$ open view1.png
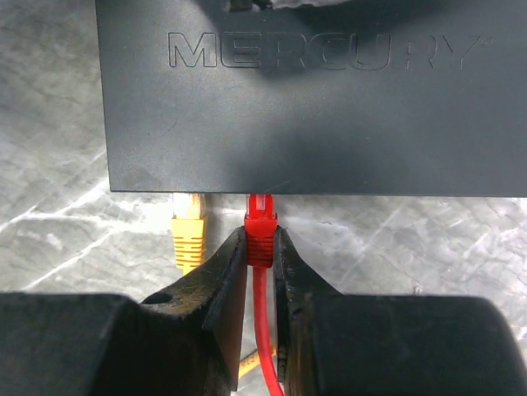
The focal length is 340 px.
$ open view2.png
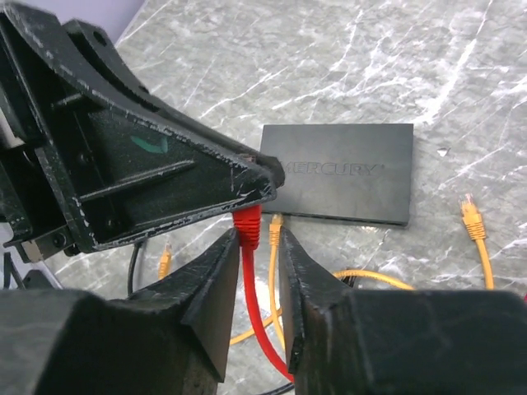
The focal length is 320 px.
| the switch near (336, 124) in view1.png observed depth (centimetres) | 11.8 |
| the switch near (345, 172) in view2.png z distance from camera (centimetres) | 32.7 |
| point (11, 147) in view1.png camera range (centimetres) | 15.3 |
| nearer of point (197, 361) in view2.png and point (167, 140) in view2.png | point (197, 361) in view2.png |
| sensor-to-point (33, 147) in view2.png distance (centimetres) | 13.2 |
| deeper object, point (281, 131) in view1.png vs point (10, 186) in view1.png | point (10, 186) in view1.png |
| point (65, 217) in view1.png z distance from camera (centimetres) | 15.9 |
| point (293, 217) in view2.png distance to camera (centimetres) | 36.2 |
